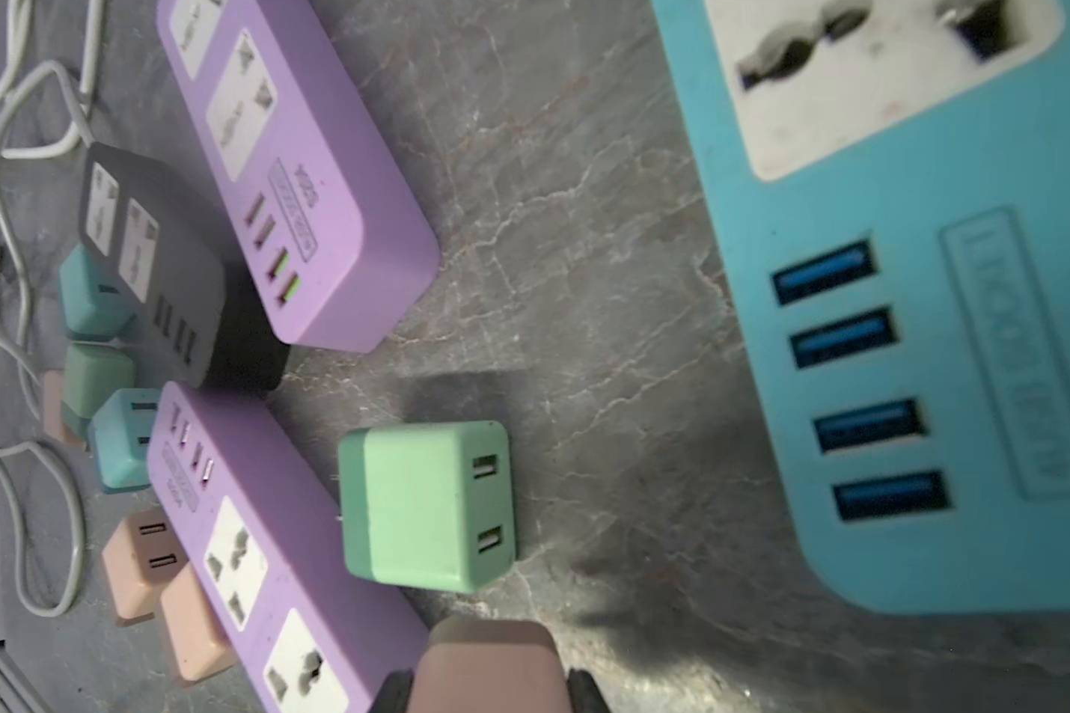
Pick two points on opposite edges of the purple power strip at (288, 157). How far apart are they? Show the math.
Real size ≈ 5.8 cm
Opposite edges: (218, 185), (374, 124)
Size in the image = sqrt((374 - 218)^2 + (185 - 124)^2) = 168 px
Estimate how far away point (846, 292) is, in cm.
7.2
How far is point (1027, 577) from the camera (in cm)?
6.3
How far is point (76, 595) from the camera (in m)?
0.389
